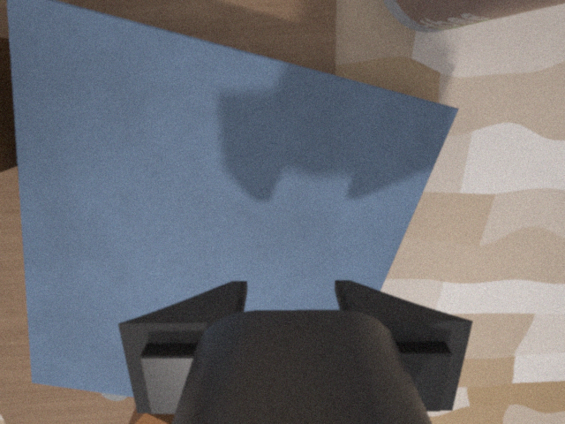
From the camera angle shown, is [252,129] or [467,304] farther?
[467,304]

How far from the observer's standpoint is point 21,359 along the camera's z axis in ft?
0.829

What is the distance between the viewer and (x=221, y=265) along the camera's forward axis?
0.627 feet

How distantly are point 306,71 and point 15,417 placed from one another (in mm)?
354

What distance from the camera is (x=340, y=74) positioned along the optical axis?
0.181m

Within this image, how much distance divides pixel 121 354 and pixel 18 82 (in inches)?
6.49

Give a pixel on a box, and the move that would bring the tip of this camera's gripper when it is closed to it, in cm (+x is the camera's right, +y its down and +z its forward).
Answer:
[193, 180], offset (-4.9, -4.8, 2.4)

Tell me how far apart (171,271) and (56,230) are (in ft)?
0.211

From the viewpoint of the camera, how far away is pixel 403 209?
0.592 ft

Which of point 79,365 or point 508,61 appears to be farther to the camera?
point 79,365

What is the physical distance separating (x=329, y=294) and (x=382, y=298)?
0.261 ft

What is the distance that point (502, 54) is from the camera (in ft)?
0.589

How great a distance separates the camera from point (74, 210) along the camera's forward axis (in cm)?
17.6

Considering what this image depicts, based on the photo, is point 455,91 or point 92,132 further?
point 455,91

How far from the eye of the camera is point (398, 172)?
17.2 cm

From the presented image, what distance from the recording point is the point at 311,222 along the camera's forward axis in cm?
18.2

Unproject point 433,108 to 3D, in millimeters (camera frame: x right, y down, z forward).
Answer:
(72, -50, 160)

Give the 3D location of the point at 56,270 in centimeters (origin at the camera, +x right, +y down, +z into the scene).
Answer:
(-12.8, 3.3, 19.0)
